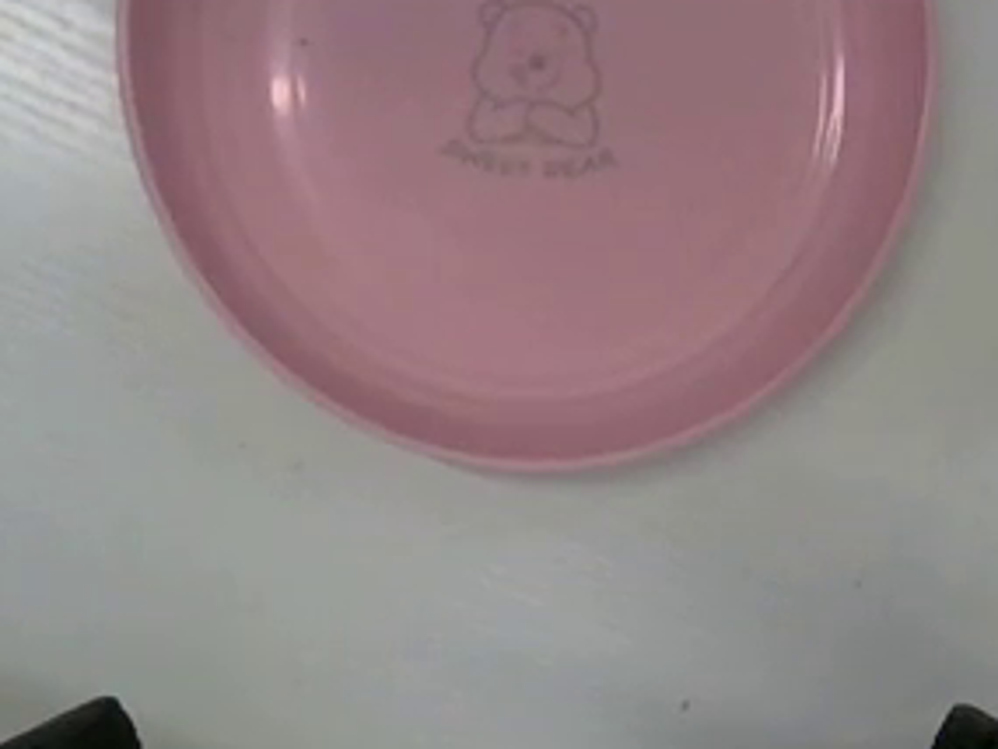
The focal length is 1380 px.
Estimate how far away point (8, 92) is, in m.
0.337
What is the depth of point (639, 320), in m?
0.368
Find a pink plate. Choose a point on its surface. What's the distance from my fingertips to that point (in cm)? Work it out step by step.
Where the fingertips would meet: at (530, 730), depth ≈ 14.9 cm
Pink plate: at (527, 75), depth ≈ 35.2 cm
Ahead = object depth - fingertip depth = 35.2 - 14.9 = 20.3 cm
Right of the fingertips ≈ -0.9 cm
Down from the fingertips ≈ -14.2 cm
Total distance = √(ahead² + right² + down²) = √(20.3² + (-0.9)² + (-14.2)²) = 24.8 cm
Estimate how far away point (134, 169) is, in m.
0.345
